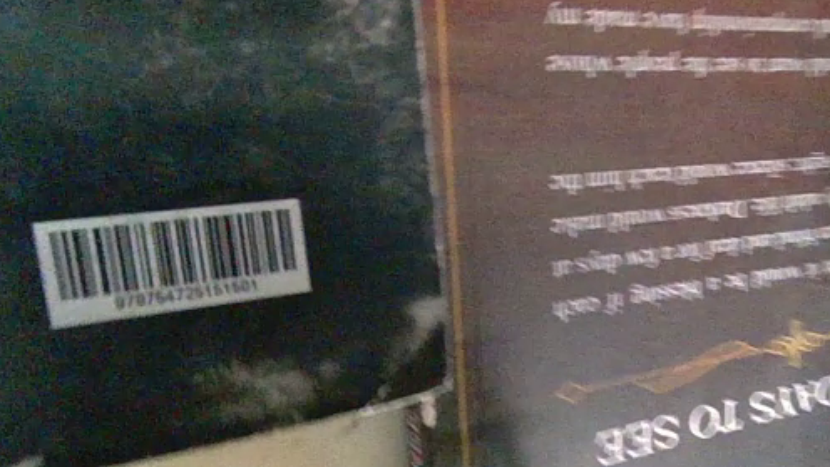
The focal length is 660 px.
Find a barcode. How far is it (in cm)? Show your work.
Position in the image: (109, 268)
Opposite edges: (165, 213), (178, 309)
Size in pixels = sqrt((178 - 165)^2 + (309 - 213)^2) = 97 px
Actual size ≈ 1.0 cm
Distance = focal length * actual size / size in pixels = 660 * 1.0 / 97 = 6.8 cm
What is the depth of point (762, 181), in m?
0.112
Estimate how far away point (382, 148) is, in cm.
7.6
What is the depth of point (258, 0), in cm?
6.9
